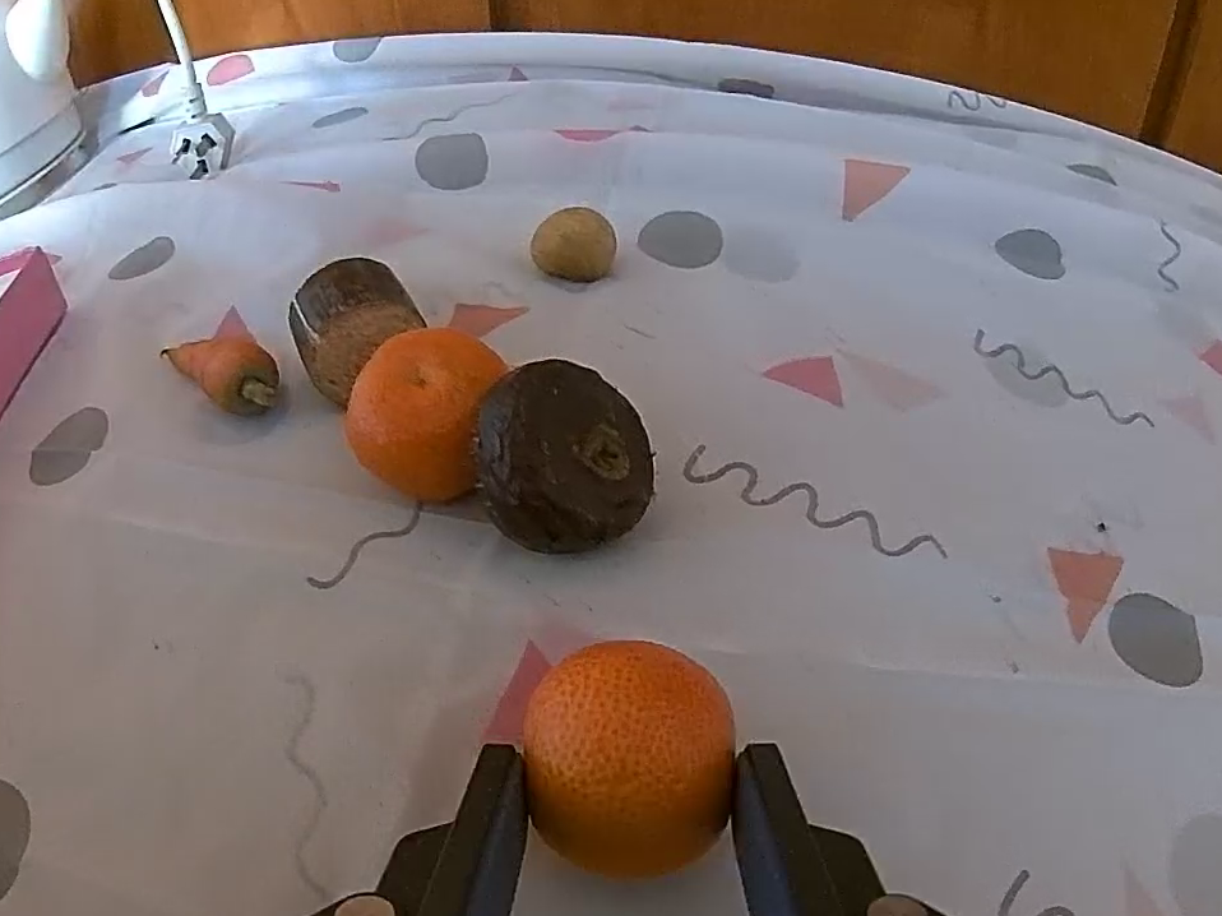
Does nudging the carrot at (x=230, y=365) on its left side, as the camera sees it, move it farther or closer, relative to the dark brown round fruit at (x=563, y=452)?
Closer.
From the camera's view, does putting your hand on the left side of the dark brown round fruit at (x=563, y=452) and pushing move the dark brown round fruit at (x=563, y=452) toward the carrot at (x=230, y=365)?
No.
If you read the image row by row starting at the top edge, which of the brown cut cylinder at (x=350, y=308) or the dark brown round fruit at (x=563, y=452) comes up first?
The brown cut cylinder.
